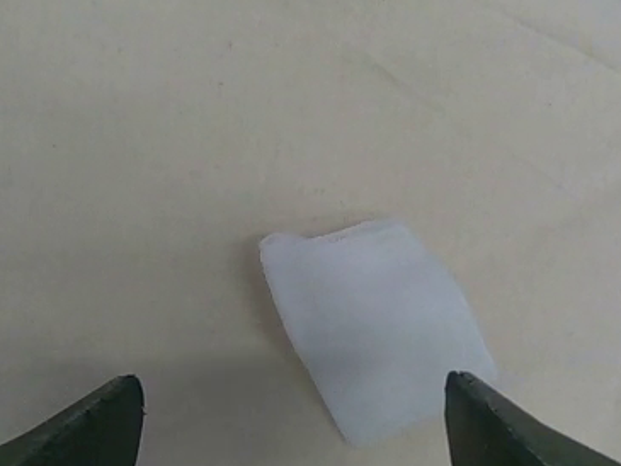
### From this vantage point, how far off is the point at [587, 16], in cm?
21.9 centimeters.

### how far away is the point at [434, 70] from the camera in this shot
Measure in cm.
20.0 centimeters.

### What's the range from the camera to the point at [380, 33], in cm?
19.4 centimeters.

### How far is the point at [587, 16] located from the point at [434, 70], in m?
0.062 meters.

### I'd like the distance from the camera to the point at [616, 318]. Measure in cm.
22.1 centimeters.

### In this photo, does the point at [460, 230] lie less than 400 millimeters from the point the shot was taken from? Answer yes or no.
Yes.

